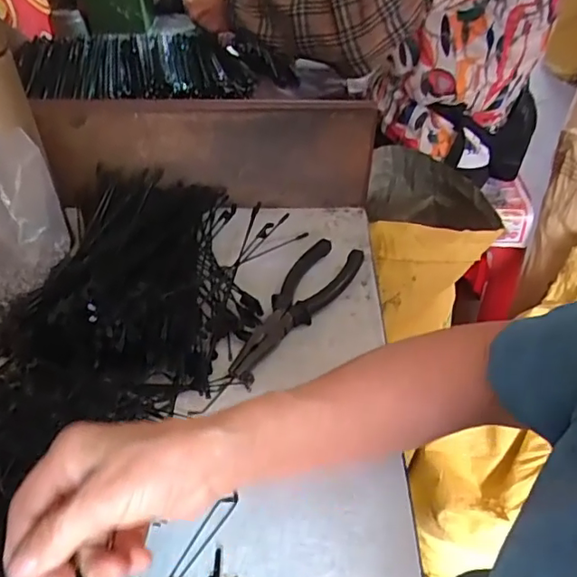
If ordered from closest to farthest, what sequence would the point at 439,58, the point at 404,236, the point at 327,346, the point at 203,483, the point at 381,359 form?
the point at 203,483, the point at 381,359, the point at 327,346, the point at 404,236, the point at 439,58

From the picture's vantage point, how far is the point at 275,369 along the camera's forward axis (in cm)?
44.5

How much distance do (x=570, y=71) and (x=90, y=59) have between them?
7.653 ft

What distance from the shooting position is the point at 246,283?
537 millimetres

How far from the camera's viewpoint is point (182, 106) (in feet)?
1.842

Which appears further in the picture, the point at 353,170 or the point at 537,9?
the point at 537,9

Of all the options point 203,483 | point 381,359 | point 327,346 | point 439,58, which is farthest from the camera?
point 439,58

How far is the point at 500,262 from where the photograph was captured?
3.770 feet

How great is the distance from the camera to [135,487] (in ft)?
0.877

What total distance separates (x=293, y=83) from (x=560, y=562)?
77.1 cm

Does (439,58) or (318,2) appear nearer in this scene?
(318,2)

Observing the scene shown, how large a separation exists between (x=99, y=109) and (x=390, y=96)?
569 mm

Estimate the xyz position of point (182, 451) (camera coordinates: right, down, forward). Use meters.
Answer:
(-0.052, 0.081, 0.274)

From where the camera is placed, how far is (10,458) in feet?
1.243

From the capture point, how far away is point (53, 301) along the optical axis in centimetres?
43.0

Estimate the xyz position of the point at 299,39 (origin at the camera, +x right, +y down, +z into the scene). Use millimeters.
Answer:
(16, -342, 773)

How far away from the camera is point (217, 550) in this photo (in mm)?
350

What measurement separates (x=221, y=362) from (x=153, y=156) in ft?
0.825

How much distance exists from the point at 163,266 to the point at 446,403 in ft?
0.967

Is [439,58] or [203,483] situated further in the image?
[439,58]

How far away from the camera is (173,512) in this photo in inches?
11.00

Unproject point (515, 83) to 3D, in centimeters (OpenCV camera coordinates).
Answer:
(36.6, -33.0, 89.8)

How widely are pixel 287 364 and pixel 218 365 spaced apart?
2.29 inches
